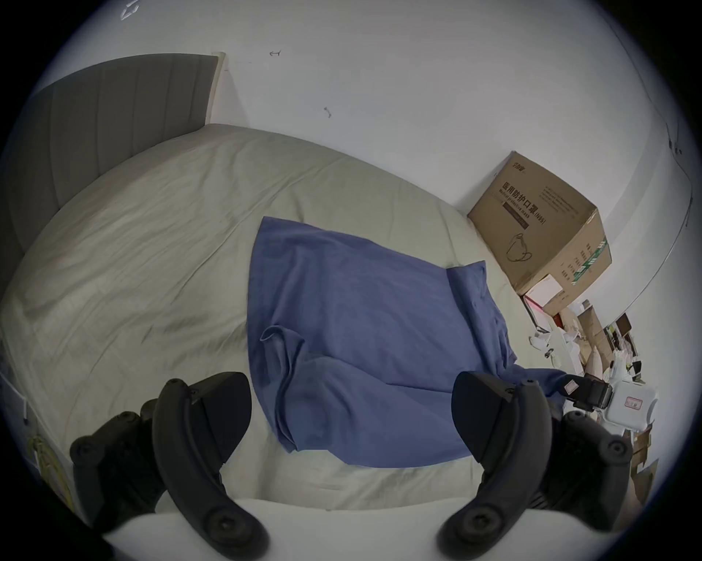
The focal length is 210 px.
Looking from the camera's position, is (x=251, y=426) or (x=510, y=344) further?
(x=510, y=344)

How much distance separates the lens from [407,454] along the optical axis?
17.6cm

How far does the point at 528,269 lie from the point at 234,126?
1.435 meters

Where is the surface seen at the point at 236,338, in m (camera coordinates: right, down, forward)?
(-0.127, 0.063, 0.204)

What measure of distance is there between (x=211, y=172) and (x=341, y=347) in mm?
497

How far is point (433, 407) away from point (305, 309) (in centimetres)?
22.0

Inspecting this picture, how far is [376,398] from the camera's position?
0.208 meters

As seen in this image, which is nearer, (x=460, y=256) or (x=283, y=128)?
(x=460, y=256)

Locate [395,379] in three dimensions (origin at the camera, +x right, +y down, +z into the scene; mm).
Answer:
(57, 128, 248)

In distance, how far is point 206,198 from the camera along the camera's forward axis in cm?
32.1

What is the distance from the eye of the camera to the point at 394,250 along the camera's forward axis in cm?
44.1

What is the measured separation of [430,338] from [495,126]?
1122 mm

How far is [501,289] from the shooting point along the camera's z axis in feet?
1.949

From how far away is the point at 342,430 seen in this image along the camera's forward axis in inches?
6.79

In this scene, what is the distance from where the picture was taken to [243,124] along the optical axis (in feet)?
2.389

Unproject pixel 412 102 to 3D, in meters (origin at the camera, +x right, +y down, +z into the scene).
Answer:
(0.275, -0.800, 0.674)

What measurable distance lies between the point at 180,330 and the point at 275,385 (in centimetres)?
12.6

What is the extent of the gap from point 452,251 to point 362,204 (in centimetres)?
30.7

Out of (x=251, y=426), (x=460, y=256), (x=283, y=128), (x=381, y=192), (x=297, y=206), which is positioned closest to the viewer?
(x=251, y=426)

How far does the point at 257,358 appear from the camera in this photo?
20.0cm

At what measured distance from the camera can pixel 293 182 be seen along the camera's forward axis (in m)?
0.480

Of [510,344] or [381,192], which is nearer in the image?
[510,344]

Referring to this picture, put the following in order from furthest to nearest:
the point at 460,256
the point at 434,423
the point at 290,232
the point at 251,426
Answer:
the point at 460,256 > the point at 290,232 > the point at 434,423 > the point at 251,426
